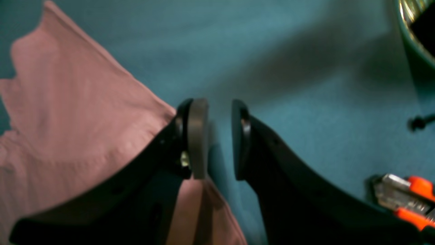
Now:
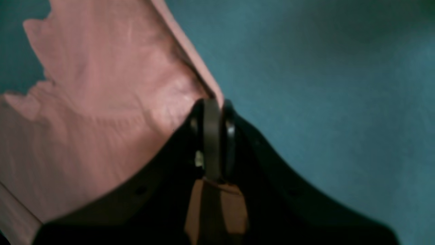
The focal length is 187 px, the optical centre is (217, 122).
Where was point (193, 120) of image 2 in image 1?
on the gripper
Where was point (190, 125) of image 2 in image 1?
on the gripper
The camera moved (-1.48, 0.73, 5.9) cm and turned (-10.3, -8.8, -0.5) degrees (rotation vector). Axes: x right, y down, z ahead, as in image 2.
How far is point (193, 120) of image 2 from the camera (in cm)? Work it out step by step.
Same point in image 1: it moves with the camera, so can't triangulate
Estimated depth ≈ 9.1 cm
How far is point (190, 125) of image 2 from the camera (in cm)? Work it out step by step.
Same point in image 1: it moves with the camera, so can't triangulate
Estimated depth ≈ 9.0 cm
